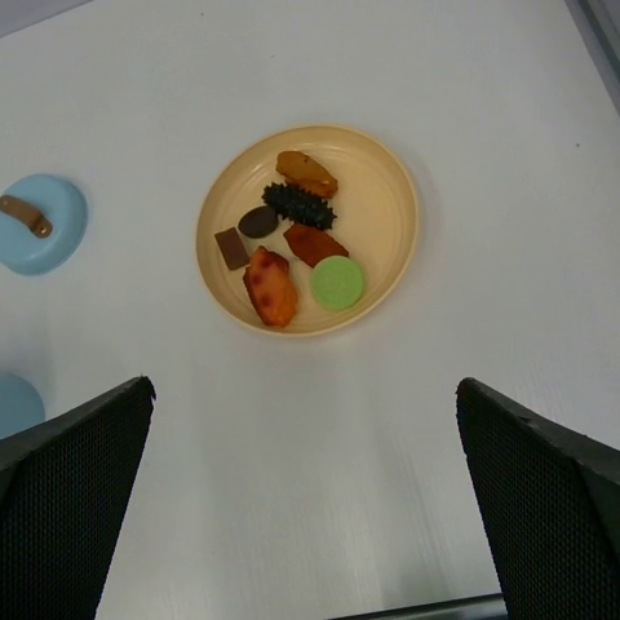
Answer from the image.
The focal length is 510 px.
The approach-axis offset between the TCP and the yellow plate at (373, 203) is 11.1 inches.
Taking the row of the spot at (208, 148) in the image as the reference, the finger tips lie below it.
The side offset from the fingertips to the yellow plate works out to 2.3 inches to the right.
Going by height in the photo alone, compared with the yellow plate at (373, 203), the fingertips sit lower.
